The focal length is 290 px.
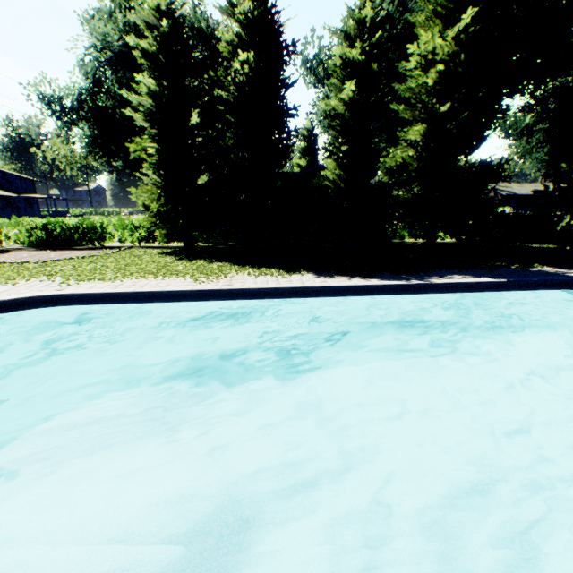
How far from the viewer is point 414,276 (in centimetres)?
1016

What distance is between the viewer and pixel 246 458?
589 centimetres

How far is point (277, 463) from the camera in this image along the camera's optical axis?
18.9 ft

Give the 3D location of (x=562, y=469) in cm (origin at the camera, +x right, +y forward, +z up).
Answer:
(506, 525, -336)

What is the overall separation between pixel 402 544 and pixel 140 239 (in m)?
19.8

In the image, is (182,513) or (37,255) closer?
(182,513)

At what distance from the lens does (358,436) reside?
628 centimetres

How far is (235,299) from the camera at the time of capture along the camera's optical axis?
872cm

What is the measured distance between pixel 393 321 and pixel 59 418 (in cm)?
989

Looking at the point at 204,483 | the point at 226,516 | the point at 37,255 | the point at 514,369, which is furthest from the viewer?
the point at 37,255

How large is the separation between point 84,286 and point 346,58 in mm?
15470

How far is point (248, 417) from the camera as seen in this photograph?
705 centimetres

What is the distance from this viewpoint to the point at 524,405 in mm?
6895

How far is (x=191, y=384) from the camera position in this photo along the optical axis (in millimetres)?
8555

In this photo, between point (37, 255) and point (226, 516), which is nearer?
point (226, 516)

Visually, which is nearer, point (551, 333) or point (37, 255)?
point (551, 333)

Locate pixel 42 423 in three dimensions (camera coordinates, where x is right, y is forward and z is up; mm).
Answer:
(-6200, 7281, -3493)

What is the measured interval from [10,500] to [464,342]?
1233 centimetres

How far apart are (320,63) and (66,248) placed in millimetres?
24835

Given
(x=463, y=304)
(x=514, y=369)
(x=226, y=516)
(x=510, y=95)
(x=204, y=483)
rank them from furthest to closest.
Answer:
(x=510, y=95), (x=463, y=304), (x=514, y=369), (x=204, y=483), (x=226, y=516)

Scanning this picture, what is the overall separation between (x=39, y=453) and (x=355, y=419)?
7151mm

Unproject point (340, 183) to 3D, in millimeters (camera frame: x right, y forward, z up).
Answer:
(2942, 15562, 5568)

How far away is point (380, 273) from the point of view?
34.7 ft
